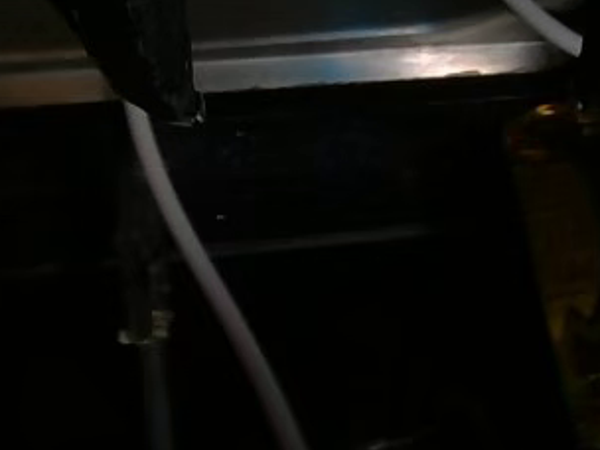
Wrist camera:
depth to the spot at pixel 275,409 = 36 cm
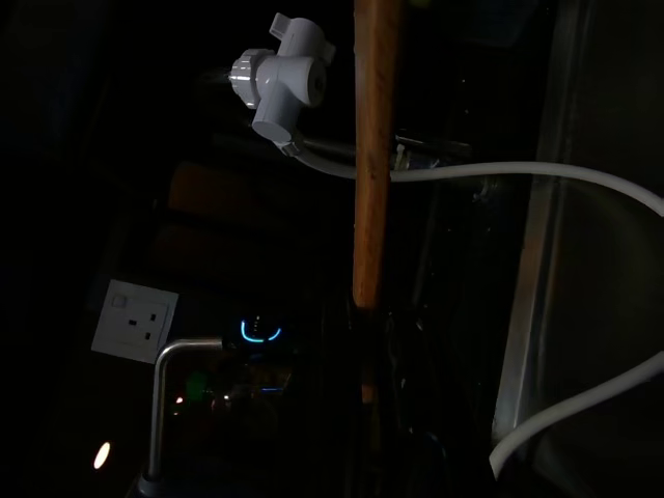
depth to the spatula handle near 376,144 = 7 cm
